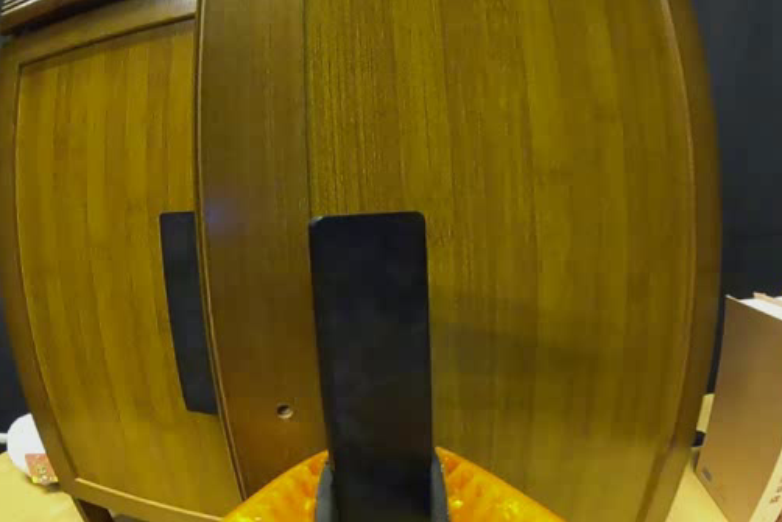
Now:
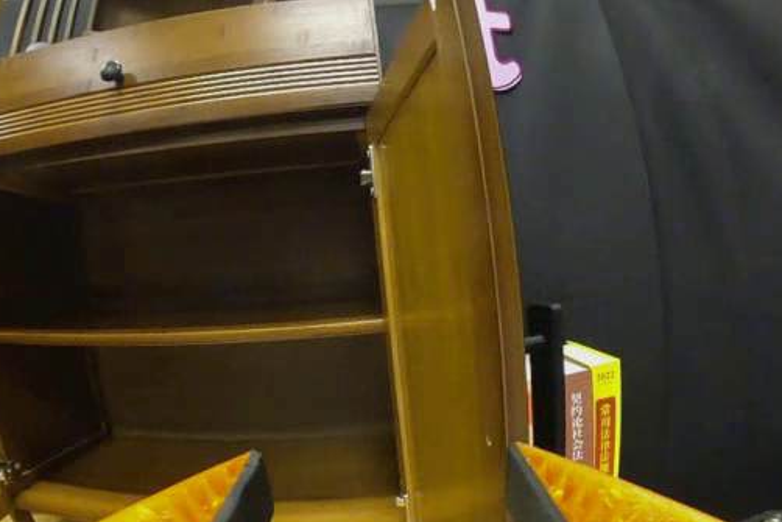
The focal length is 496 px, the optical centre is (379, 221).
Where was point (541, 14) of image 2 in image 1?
out of view
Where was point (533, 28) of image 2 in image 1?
out of view
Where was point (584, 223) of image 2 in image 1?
out of view
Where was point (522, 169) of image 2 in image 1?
[724, 89]
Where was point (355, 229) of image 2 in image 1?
hidden
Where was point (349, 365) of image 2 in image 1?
hidden
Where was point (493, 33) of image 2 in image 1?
out of view
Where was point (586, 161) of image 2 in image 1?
out of view
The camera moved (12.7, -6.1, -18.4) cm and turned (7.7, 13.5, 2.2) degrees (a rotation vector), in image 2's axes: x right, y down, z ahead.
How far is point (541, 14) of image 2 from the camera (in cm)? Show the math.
Match in image 1: out of view, so can't triangulate
Depth by eye ≈ 118.0 cm
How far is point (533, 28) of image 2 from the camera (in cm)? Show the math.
Match in image 1: out of view, so can't triangulate
Depth by eye ≈ 117.1 cm
